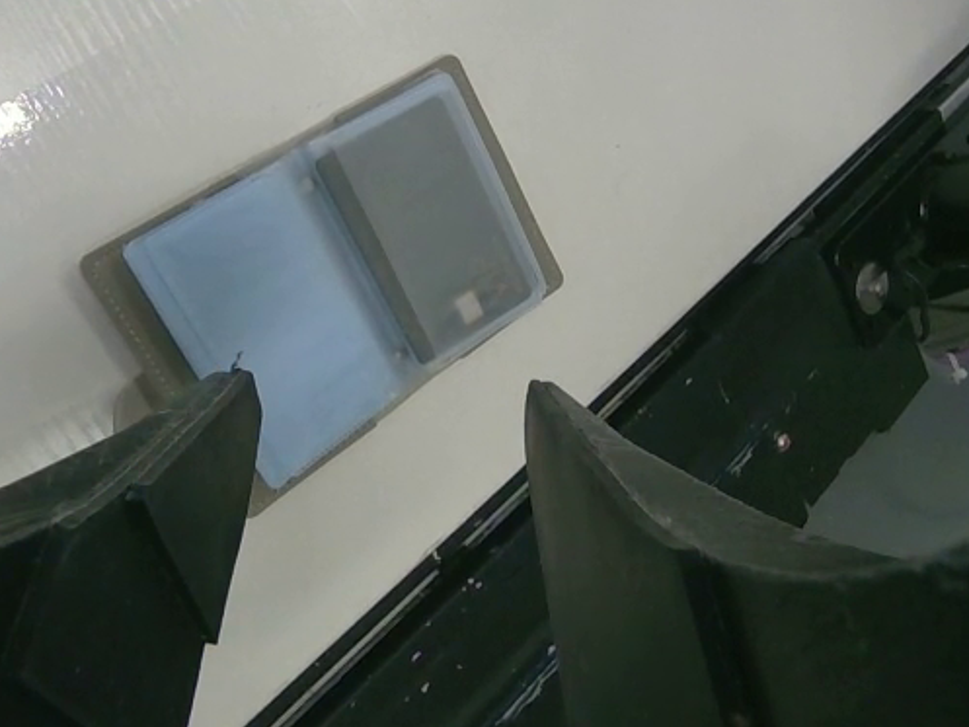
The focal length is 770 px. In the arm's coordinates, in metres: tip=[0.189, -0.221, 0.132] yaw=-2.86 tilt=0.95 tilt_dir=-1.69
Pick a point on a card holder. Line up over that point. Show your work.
Card holder: at (266, 299)
Going straight down, the gripper lands at: (235, 341)
Error right in the picture ≈ 0.010 m
Error up in the picture ≈ 0.014 m
Picture right, in the arm's axes = (cos(yaw), sin(yaw)) = (cos(-2.86), sin(-2.86)) = (-0.961, -0.278)
Picture up, in the arm's axes = (-sin(yaw), cos(yaw)) = (0.278, -0.961)
Move = error right · picture right + error up · picture up = 0.010 · (-0.961, -0.278) + 0.014 · (0.278, -0.961) = (-0.006, -0.016) m
Target = tip + move = (0.189, -0.221) + (-0.006, -0.016) = (0.183, -0.237) m
Distance to move = √((-0.006)² + (-0.016)²) = 0.017 m
Already lined up (within 0.02 m)? 0.017 < 0.02, so yes
